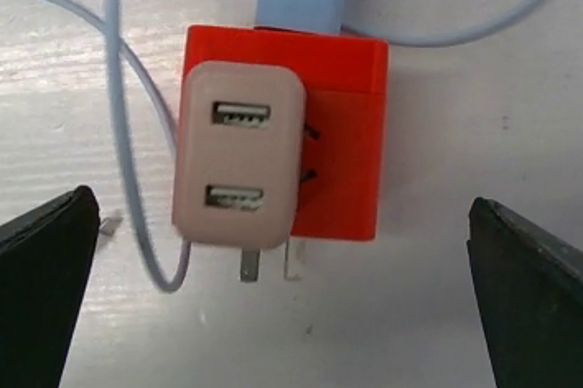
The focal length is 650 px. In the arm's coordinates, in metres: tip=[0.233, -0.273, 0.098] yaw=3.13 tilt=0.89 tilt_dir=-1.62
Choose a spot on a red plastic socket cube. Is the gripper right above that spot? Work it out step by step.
Red plastic socket cube: at (343, 147)
Spot straight below the gripper: (281, 210)
Gap right in the picture ≈ 0.018 m
Gap up in the picture ≈ 0.014 m
Picture right, in the arm's axes = (cos(yaw), sin(yaw)) = (cos(3.13), sin(3.13)) = (-1.000, 0.012)
Picture up, in the arm's axes = (-sin(yaw), cos(yaw)) = (-0.012, -1.000)
Move = gap right × picture right + gap up × picture up = 0.018 × (-1.000, 0.012) + 0.014 × (-0.012, -1.000) = (-0.018, -0.014) m
Goal = tip + move = (0.233, -0.273) + (-0.018, -0.014) = (0.215, -0.287) m
Length of the move = √((-0.018)² + (-0.014)²) = 0.023 m
Lined up (within 0.02 m)? 0.023 ≥ 0.02, so no
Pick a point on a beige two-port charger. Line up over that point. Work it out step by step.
Beige two-port charger: at (236, 147)
Spot straight below the gripper: (281, 210)
Gap right in the picture ≈ -0.010 m
Gap up in the picture ≈ 0.014 m
Picture right, in the arm's axes = (cos(yaw), sin(yaw)) = (cos(3.13), sin(3.13)) = (-1.000, 0.012)
Picture up, in the arm's axes = (-sin(yaw), cos(yaw)) = (-0.012, -1.000)
Move = gap right × picture right + gap up × picture up = -0.010 × (-1.000, 0.012) + 0.014 × (-0.012, -1.000) = (0.010, -0.014) m
Goal = tip + move = (0.233, -0.273) + (0.010, -0.014) = (0.243, -0.287) m
Length of the move = √(0.010² + (-0.014)²) = 0.017 m
Lined up already (within 0.02 m)? 0.017 < 0.02, so yes
